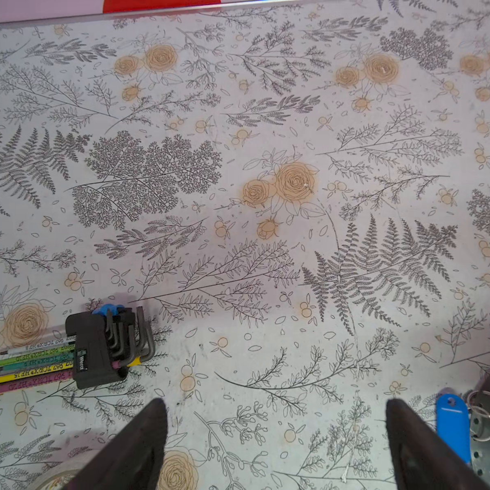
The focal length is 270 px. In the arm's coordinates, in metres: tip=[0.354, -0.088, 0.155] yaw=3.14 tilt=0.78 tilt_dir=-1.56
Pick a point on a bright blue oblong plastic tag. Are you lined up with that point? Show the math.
Bright blue oblong plastic tag: pixel (451, 407)
Spot straight below the gripper: (278, 378)
Error right in the image ≈ 0.140 m
Error up in the image ≈ -0.021 m
Image right, in the arm's axes = (cos(yaw), sin(yaw)) = (cos(3.14), sin(3.14)) = (-1.000, 0.002)
Image up, in the arm's axes = (-sin(yaw), cos(yaw)) = (-0.002, -1.000)
Move = error right × image right + error up × image up = 0.140 × (-1.000, 0.002) + (-0.021) × (-0.002, -1.000) = (-0.140, 0.021) m
Target = tip + move = (0.354, -0.088) + (-0.140, 0.021) = (0.214, -0.067) m
Distance to move = √((-0.140)² + 0.021²) = 0.142 m
Lined up (within 0.02 m)? 0.142 ≥ 0.02, so no
